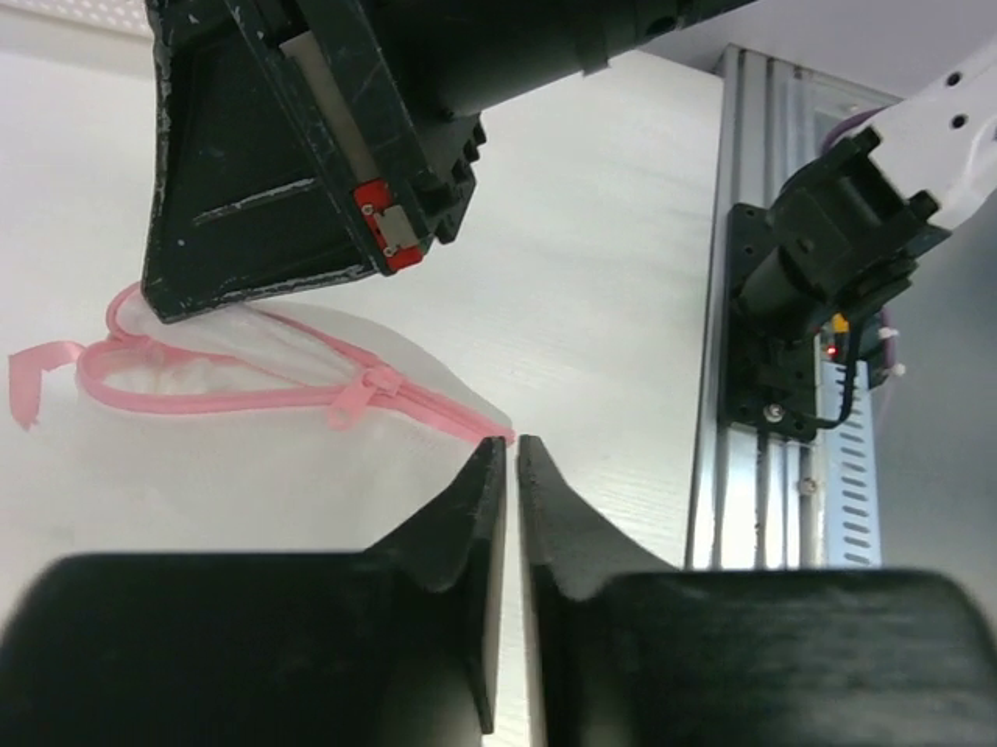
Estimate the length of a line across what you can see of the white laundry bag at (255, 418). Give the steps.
True size ≈ 26.9 cm
Edges: (20, 422), (501, 414)
Apparent size = √((501 − 20)² + (422 − 414)²) = 481 px
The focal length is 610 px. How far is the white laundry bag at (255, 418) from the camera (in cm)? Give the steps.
Distance from the camera = focal length × true size / apparent size = 610 × 26.9 / 481 = 34.1 cm
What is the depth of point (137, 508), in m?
0.322
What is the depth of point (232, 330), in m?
0.369
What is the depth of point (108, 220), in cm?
39.0
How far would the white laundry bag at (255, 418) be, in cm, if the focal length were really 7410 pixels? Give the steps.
Distance from the camera = focal length × true size / apparent size = 7410 × 26.9 / 481 = 414.4 cm
